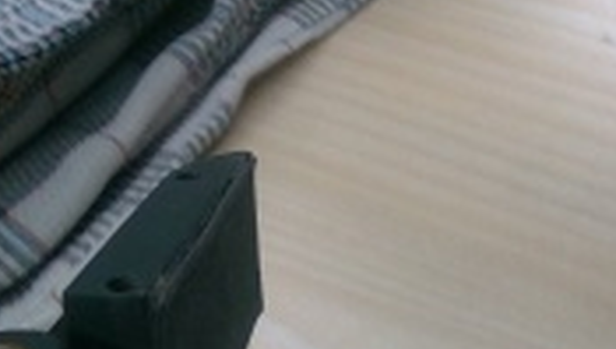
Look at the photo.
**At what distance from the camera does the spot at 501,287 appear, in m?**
0.178m

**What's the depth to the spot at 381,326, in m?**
0.177m

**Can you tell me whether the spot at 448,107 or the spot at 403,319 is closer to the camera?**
the spot at 403,319

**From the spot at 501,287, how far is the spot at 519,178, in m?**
0.033m

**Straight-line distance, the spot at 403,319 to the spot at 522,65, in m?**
0.090m

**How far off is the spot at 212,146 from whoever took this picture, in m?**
0.218m

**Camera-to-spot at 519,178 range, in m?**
0.197m

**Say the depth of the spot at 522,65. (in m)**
0.222m

